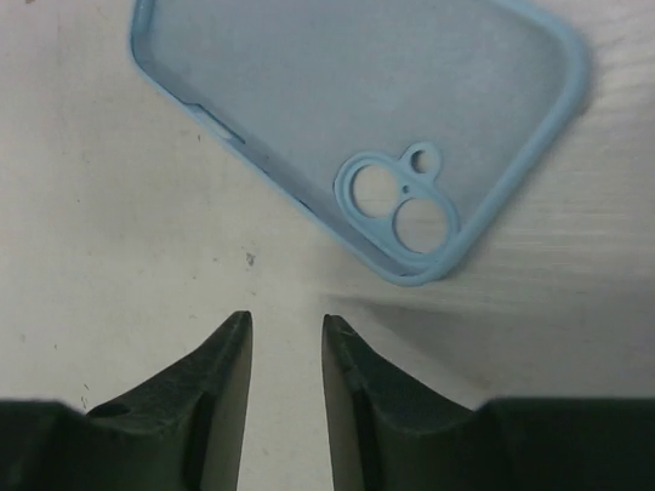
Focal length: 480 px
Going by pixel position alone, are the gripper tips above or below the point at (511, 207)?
below
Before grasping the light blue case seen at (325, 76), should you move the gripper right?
yep
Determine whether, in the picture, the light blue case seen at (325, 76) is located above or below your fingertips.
above
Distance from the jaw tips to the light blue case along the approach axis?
0.058 metres
